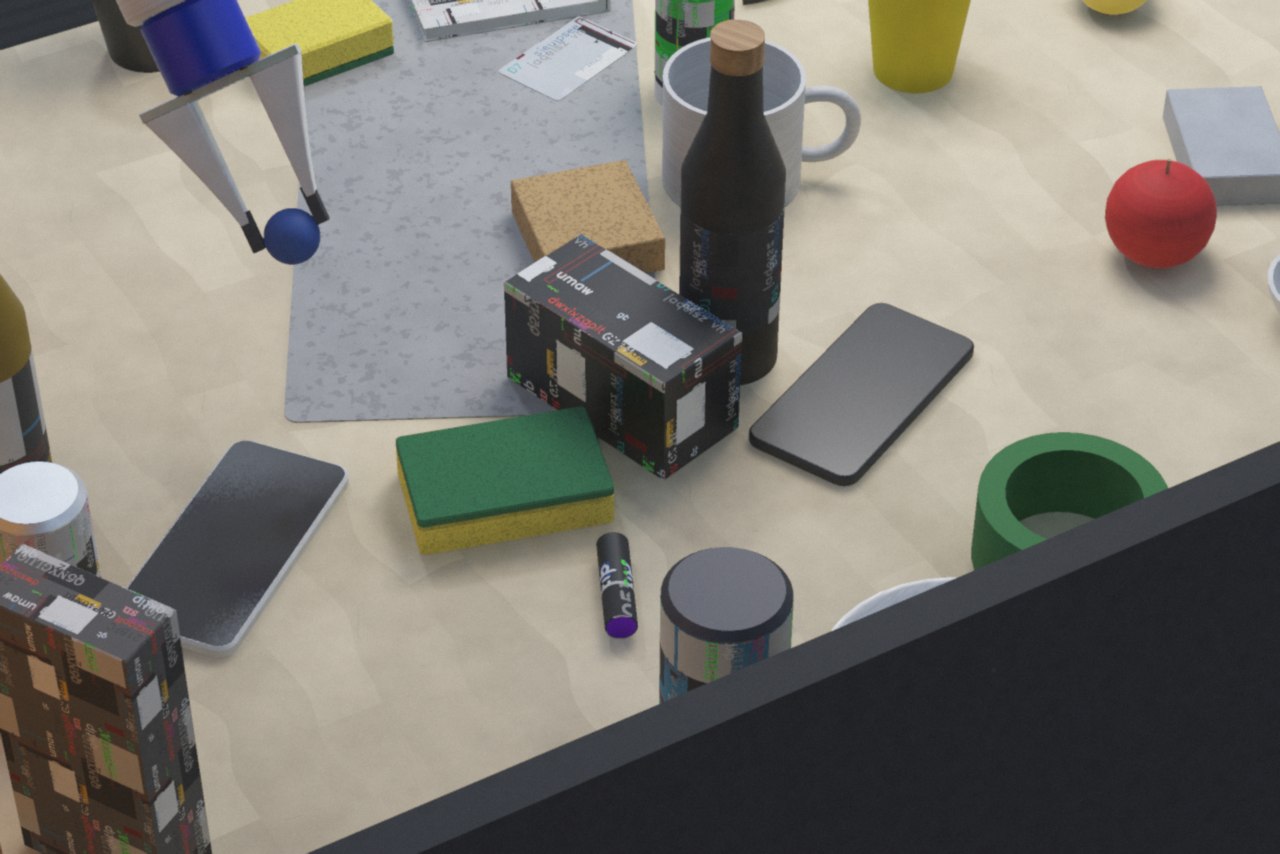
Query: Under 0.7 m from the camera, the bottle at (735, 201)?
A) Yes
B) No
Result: B)
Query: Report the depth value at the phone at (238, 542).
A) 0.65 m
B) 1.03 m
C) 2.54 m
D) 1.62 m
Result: D)
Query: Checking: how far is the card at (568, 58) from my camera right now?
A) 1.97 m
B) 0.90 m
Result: A)
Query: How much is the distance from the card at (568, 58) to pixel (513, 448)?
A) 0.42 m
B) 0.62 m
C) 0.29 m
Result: A)
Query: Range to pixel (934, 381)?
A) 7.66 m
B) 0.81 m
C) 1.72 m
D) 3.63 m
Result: C)
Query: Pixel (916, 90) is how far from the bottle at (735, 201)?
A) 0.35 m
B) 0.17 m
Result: A)
